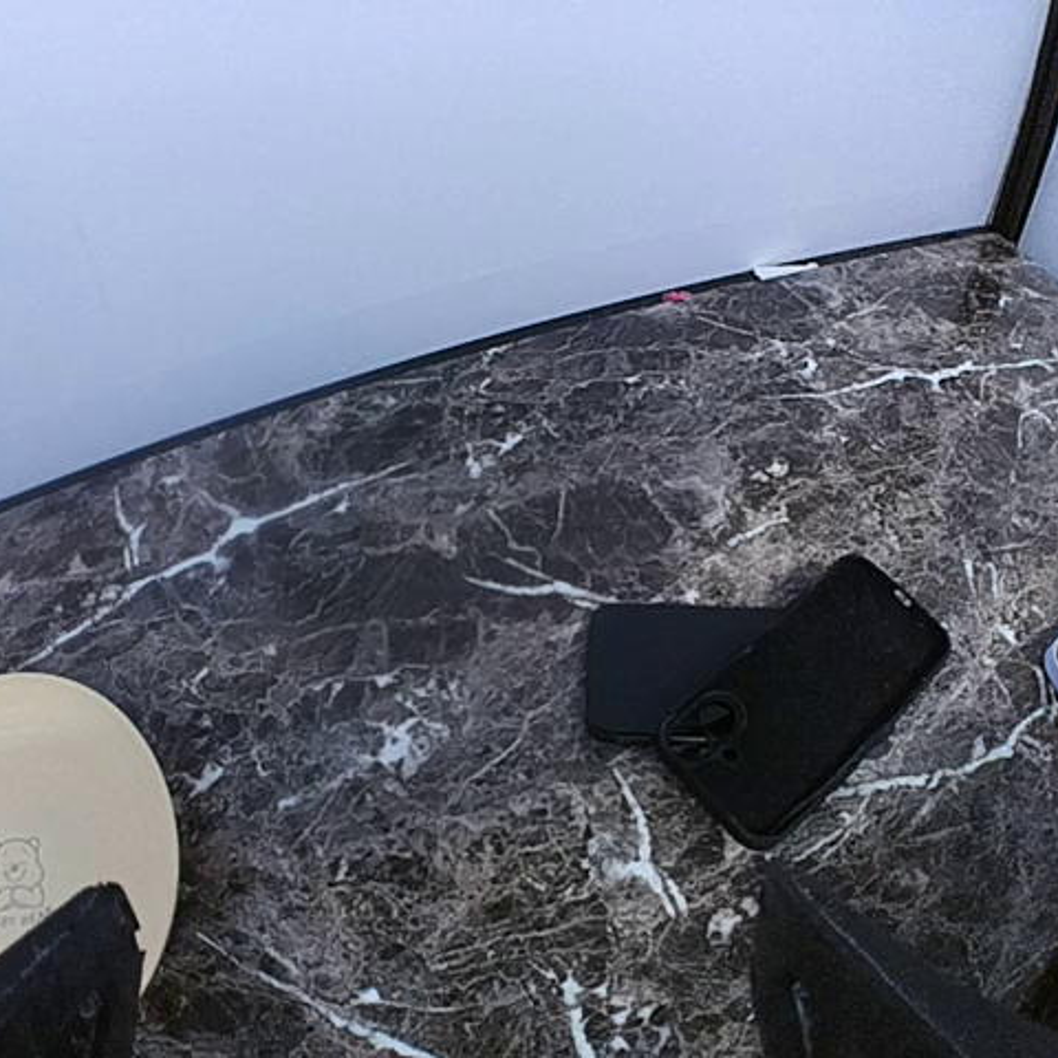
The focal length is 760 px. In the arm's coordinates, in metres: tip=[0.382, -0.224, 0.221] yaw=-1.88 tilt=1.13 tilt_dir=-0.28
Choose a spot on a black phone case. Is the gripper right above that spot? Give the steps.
Black phone case: at (651, 655)
Going straight down, the gripper lands at: (483, 1021)
Offset right in the image ~ 0.084 m
Offset up in the image ~ 0.155 m
Image right, in the arm's axes = (cos(yaw), sin(yaw)) = (cos(-1.88), sin(-1.88)) = (-0.304, -0.953)
Image up, in the arm's axes = (-sin(yaw), cos(yaw)) = (0.953, -0.304)
Move = offset right * image right + offset up * image up = 0.084 * (-0.304, -0.953) + 0.155 * (0.953, -0.304) = (0.122, -0.127) m
Goal = tip + move = (0.382, -0.224) + (0.122, -0.127) = (0.504, -0.351) m
Distance to move = sqrt(0.122**2 + (-0.127)**2) = 0.176 m
Lined up (within 0.02 m)? 0.176 >= 0.02, so no
